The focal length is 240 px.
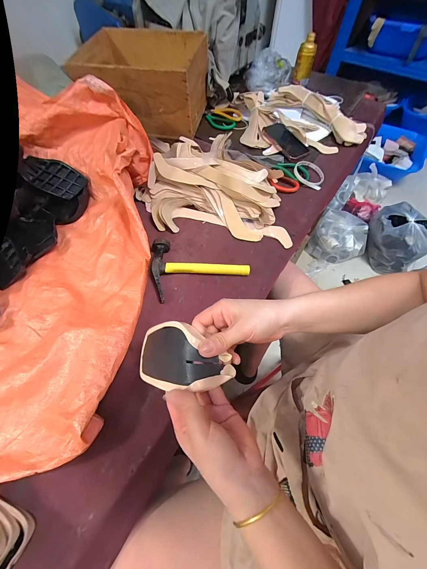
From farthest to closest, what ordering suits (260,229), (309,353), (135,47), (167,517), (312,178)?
(135,47)
(312,178)
(260,229)
(309,353)
(167,517)

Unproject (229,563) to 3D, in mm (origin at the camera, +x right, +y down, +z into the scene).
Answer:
(21, 368, 319)

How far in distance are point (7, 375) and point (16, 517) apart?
179 millimetres

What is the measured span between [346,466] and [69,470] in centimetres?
35.0

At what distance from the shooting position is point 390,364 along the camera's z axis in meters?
0.20

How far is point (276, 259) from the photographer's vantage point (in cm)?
52.5

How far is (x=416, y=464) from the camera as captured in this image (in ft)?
0.51

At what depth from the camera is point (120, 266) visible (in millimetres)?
491

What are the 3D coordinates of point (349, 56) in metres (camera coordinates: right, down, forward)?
(0.940, -1.578, 1.672)

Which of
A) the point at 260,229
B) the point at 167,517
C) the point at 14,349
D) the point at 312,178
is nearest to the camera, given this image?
the point at 167,517

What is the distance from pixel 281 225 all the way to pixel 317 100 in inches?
20.05

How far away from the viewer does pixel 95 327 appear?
1.277ft

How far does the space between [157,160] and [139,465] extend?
581mm

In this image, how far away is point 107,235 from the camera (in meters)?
0.52

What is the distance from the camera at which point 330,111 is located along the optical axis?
75.0cm

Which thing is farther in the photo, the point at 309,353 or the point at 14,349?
the point at 309,353

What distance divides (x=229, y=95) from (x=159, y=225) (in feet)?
1.88

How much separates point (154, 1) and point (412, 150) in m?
1.83

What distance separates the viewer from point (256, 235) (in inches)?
21.46

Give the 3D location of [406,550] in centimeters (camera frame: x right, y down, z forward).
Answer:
(11.5, 15.9, 14.5)

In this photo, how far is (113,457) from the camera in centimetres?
34.2

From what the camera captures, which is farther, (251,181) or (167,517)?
(251,181)

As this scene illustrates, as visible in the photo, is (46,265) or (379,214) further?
(379,214)
